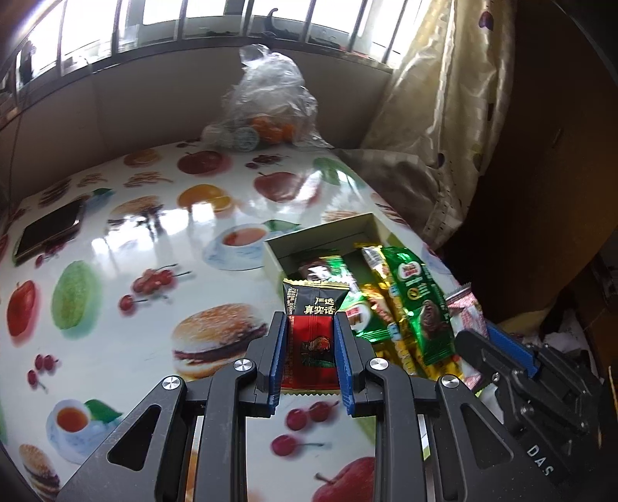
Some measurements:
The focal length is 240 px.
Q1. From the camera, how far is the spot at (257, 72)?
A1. Roughly 293 millimeters.

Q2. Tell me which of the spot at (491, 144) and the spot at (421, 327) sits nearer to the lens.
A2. The spot at (421, 327) is closer.

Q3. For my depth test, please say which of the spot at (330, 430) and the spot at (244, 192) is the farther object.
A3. I think the spot at (244, 192).

